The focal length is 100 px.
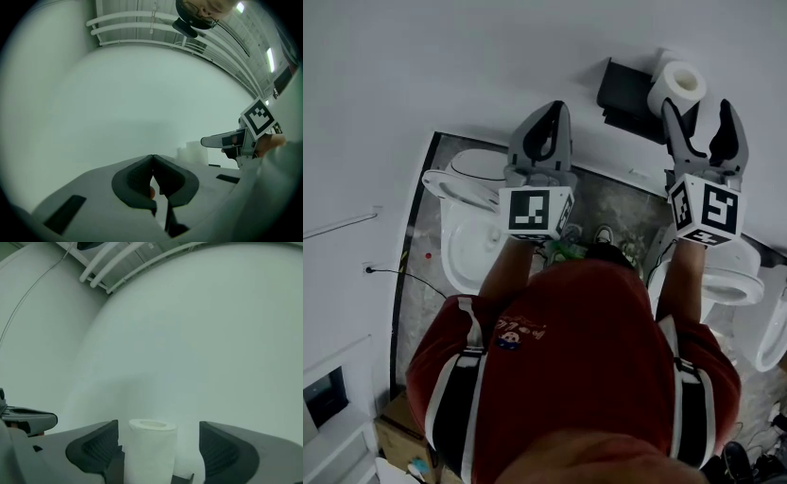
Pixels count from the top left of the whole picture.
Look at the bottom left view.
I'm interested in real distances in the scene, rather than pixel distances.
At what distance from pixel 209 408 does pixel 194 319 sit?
20.9 centimetres

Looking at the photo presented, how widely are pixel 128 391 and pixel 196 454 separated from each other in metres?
0.204

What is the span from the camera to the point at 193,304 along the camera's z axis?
26.1 centimetres

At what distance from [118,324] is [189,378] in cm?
47.3

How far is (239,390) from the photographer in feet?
0.390

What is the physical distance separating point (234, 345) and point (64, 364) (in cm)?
133.8

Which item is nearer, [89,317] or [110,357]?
[110,357]

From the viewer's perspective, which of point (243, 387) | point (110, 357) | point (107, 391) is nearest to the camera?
point (243, 387)

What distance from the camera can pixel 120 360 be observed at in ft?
1.087

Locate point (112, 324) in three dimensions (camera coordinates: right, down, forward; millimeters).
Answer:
(-232, -236, 562)

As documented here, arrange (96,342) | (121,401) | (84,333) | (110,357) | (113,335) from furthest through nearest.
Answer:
(84,333) → (96,342) → (113,335) → (110,357) → (121,401)

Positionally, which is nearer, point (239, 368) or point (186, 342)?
point (239, 368)

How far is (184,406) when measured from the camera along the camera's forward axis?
15.7 centimetres

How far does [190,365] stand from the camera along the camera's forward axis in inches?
7.29

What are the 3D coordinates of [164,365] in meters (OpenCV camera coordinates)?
(0.029, 0.005, 0.221)

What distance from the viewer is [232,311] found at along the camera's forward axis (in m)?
0.179

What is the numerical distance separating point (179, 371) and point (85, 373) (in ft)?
1.723

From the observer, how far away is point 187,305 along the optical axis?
271mm

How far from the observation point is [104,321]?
0.734m

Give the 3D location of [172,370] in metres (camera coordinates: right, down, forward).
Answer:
(0.044, 0.016, 0.204)

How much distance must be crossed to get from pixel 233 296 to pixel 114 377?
16.88 inches

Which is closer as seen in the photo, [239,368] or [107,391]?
[239,368]

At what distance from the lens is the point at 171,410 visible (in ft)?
0.546
